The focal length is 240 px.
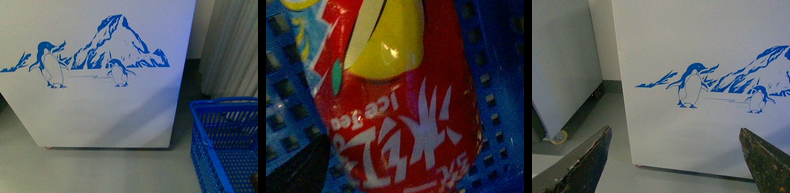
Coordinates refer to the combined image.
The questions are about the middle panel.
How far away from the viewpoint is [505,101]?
0.148m

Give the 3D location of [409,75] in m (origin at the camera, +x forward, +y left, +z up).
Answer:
(0.067, -0.004, 0.006)

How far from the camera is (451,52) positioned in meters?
0.072

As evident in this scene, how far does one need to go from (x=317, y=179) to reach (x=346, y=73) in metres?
0.046

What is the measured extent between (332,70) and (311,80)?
0.037 feet

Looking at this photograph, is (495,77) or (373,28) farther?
(495,77)

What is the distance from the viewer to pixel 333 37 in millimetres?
66

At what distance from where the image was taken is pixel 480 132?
8.4 centimetres

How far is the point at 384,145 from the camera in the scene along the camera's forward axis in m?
0.072

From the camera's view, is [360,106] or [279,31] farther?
[279,31]

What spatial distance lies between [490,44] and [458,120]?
0.075m

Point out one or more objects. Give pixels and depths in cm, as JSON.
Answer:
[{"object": "ice tea bottle", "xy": [400, 123], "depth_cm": 7.0}]

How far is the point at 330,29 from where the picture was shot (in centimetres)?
6.6

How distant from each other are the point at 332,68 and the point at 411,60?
0.076 feet

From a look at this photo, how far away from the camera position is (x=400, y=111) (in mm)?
69

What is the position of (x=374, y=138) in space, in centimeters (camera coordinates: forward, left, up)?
(7.1, 0.6, -1.2)

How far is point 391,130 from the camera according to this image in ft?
0.230
